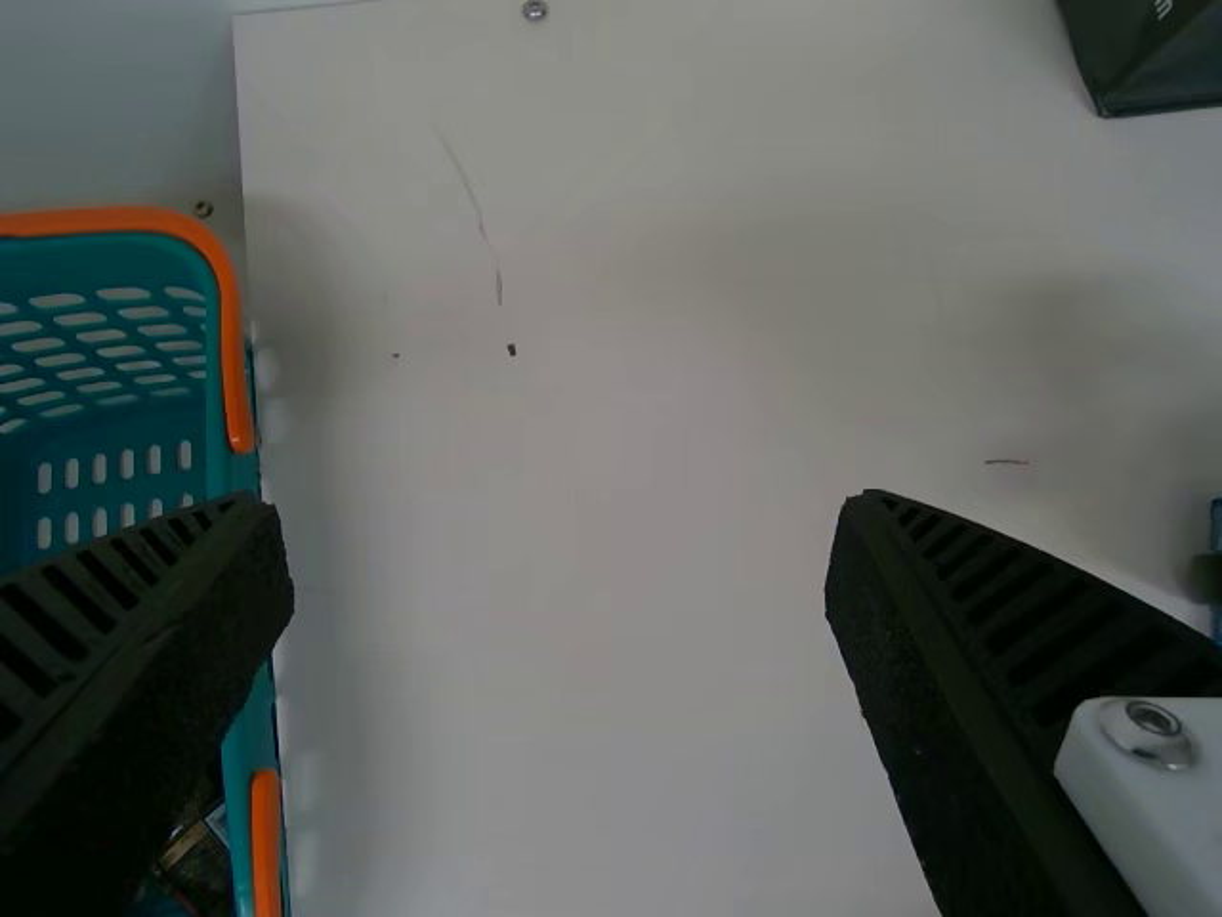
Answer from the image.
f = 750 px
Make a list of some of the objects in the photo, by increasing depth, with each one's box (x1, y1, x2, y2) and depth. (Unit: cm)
black plastic object: [0, 495, 292, 917]; 7.8 cm
teal plastic basket: [0, 218, 279, 917]; 47.6 cm

